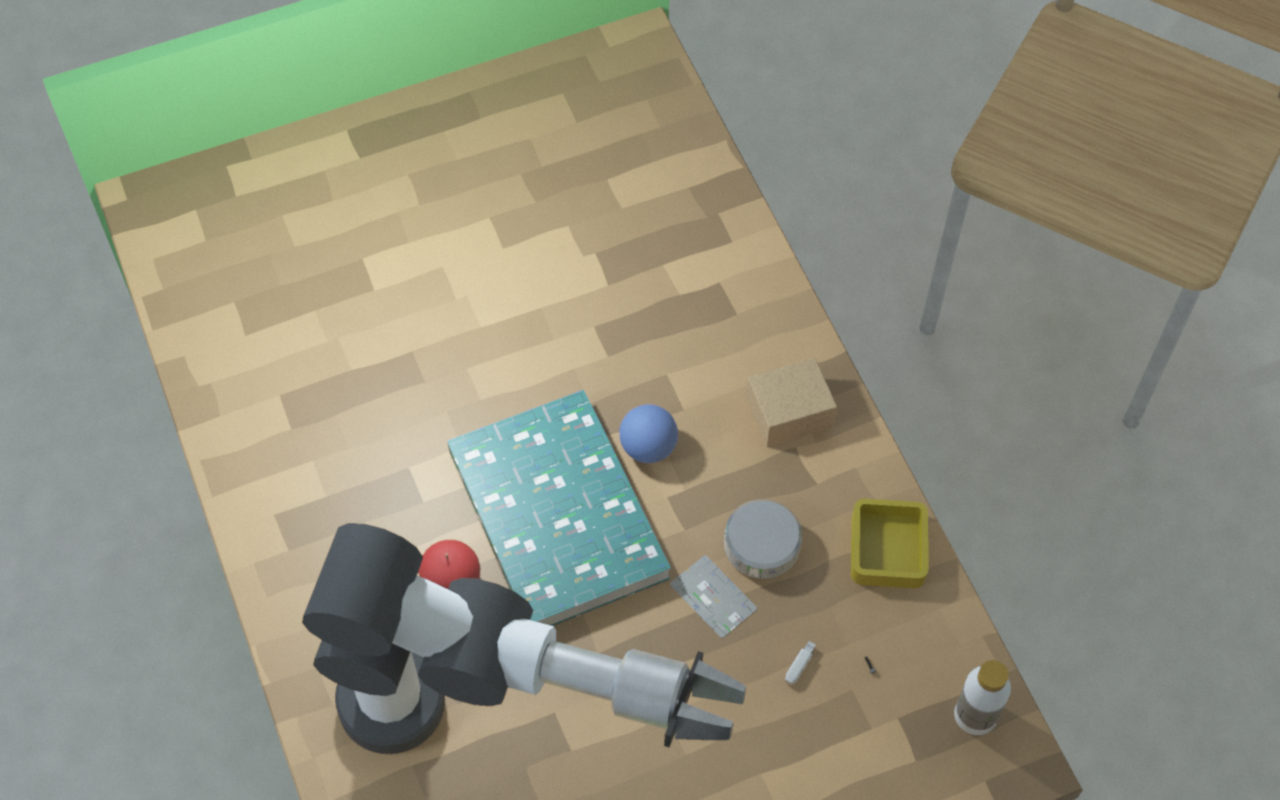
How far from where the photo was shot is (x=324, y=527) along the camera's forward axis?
7.209 ft

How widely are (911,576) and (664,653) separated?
28.3 cm

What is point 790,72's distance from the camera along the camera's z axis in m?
3.697

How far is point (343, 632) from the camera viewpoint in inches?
71.06

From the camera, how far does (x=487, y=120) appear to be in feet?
8.134

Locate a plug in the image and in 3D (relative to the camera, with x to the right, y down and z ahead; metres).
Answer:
[799, 664], at (0.171, 0.284, 2.107)

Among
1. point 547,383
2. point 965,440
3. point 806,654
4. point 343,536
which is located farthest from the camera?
point 965,440

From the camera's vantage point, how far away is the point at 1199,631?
10.306 ft

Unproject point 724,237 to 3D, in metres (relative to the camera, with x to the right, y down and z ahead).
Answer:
(0.103, -0.198, 2.393)

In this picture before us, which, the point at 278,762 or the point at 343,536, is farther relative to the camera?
the point at 278,762

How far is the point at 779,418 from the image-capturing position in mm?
2215

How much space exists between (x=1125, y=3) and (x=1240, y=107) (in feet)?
2.510

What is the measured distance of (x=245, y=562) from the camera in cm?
217.6

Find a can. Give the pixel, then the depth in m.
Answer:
(762, 538), 2.155 m

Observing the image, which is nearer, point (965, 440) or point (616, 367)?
point (616, 367)

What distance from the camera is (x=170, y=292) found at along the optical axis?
235.0 cm

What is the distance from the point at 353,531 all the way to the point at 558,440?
44.5 centimetres

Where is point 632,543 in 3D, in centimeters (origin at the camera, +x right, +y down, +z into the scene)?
(-0.8, 15.8, 215.8)

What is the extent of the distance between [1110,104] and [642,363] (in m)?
1.153
